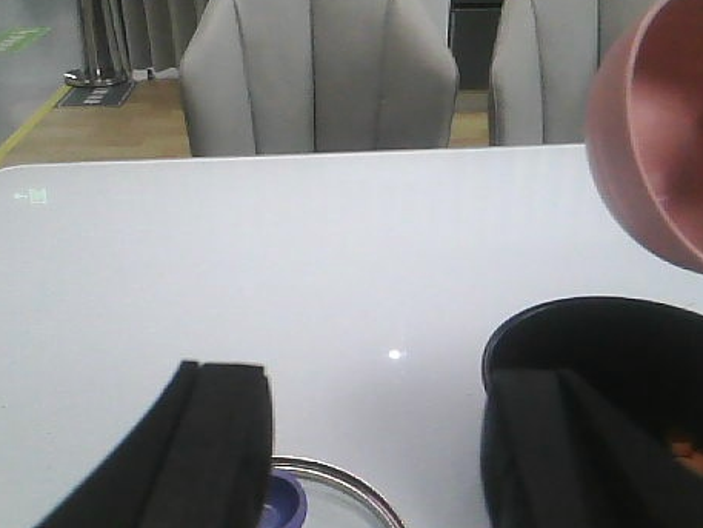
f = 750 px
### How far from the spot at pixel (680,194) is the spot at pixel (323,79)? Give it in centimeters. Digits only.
109.0

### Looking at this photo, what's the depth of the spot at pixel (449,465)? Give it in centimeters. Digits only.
47.0

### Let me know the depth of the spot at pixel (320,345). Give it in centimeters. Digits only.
58.6

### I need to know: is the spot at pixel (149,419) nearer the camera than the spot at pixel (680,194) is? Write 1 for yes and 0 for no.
1

